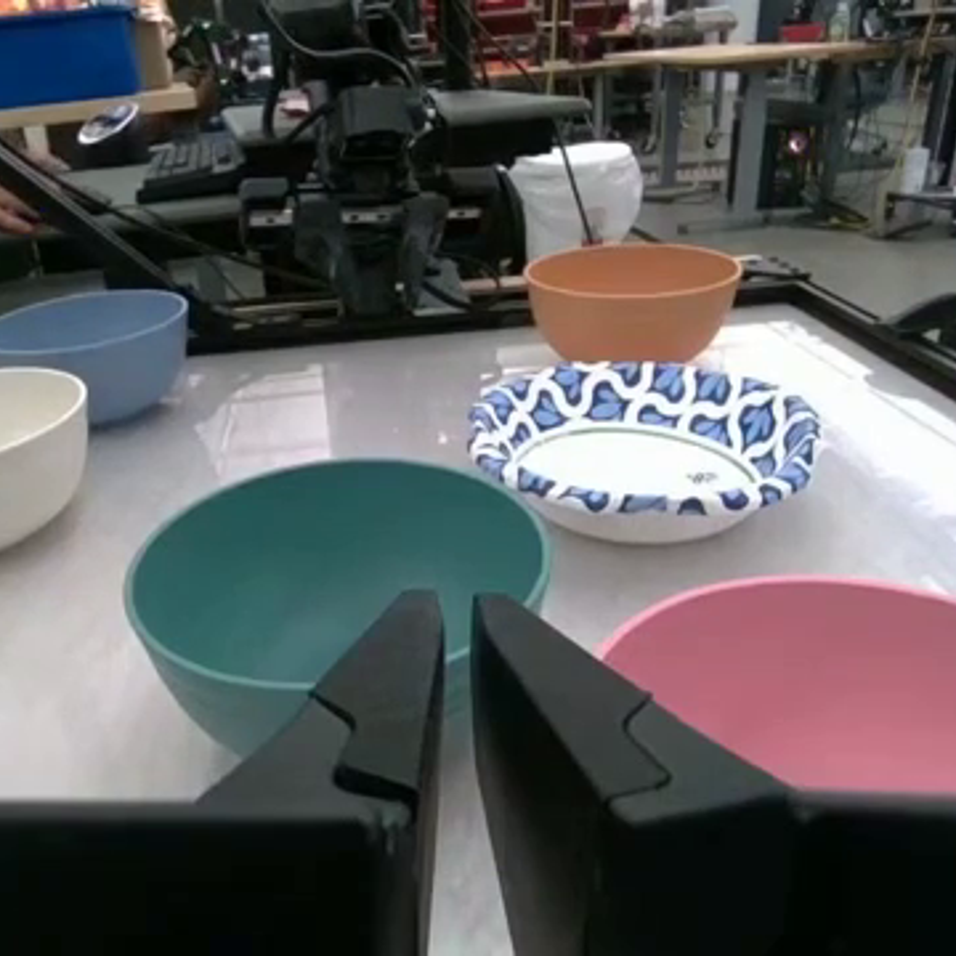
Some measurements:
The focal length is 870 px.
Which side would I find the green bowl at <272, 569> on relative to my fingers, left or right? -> Left.
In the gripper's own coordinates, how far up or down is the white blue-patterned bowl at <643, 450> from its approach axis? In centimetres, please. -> 9.9cm down.
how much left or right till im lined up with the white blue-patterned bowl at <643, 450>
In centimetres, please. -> 14.8cm right.
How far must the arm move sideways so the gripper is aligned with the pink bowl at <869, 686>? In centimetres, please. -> 16.1cm right.
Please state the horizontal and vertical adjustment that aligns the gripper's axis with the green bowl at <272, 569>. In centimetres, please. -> 5.3cm left / 11.2cm down.
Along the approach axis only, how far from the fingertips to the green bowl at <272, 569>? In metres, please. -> Roughly 0.249m.
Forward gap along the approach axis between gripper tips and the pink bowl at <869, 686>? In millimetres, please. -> Roughly 156mm.
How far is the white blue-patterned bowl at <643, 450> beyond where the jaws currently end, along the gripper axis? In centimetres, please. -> Roughly 38.0cm.
